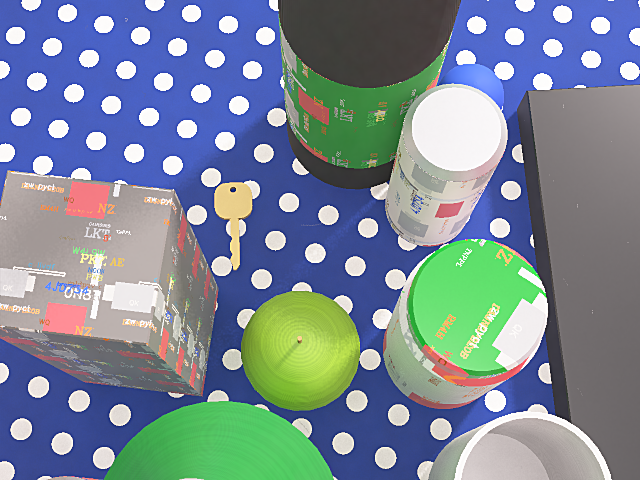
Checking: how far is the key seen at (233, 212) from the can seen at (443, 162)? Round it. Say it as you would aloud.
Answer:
seventeen centimetres
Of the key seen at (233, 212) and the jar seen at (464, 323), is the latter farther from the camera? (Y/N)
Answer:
N
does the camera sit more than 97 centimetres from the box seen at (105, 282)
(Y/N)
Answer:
N
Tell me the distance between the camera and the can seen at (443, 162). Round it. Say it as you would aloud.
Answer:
forty-seven centimetres
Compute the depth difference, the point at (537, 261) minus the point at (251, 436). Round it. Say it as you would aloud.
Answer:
twenty-seven centimetres
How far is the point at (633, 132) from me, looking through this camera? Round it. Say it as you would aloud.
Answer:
fifty-nine centimetres
